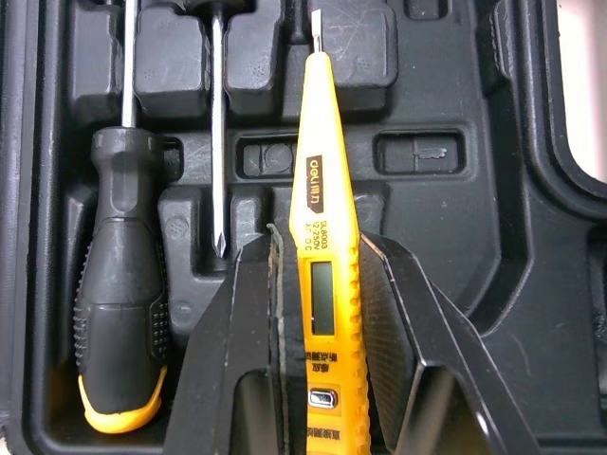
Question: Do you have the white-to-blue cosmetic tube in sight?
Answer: no

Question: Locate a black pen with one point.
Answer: no black pen in view

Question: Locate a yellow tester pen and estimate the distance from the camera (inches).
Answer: 317,180, 3.9 in

